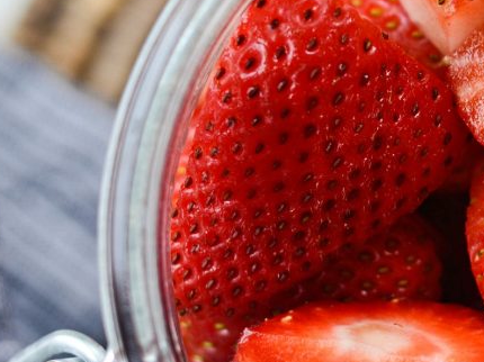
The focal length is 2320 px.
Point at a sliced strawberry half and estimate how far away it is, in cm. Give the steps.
Position in the image: (299, 160)
Edge pixels: (190, 359), (373, 30)
Span in the image = √((373 - 190)² + (359 - 30)²) = 376 px
Physical span ≈ 4.3 cm
Distance from the camera = focal length × physical span / span in the image = 2320 × 4.3 / 376 = 26.5 cm
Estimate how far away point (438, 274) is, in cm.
27.6
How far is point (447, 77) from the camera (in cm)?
27.5
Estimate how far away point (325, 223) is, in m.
0.27
